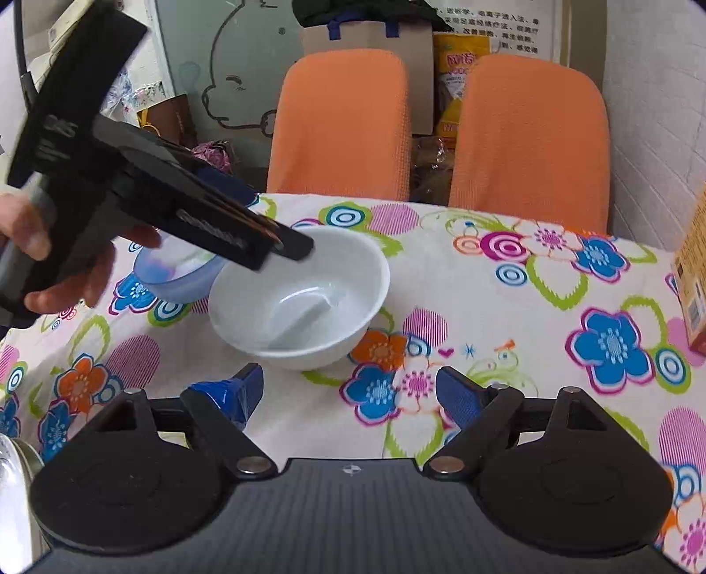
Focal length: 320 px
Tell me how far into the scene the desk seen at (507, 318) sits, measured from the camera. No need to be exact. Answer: 23 cm.
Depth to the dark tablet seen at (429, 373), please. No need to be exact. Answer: I'd need a view that shows the dark tablet, and this one doesn't.
